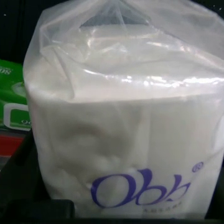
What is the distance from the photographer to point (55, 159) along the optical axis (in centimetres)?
7.4

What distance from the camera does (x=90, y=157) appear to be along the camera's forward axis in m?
0.071

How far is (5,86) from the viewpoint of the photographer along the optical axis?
0.268 meters

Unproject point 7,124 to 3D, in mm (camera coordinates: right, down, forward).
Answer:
(-164, 20, 312)

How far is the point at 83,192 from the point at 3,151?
0.318 m

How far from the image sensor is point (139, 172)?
0.240ft

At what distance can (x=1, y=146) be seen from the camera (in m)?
0.334

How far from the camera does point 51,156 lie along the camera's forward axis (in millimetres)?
73

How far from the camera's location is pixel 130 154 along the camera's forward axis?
70 mm

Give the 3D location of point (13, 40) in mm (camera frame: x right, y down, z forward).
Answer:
(-238, -173, 481)

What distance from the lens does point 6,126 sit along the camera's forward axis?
0.323 meters

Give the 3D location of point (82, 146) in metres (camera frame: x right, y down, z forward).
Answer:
(-0.010, 0.012, 0.069)

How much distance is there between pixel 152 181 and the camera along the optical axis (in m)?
0.075
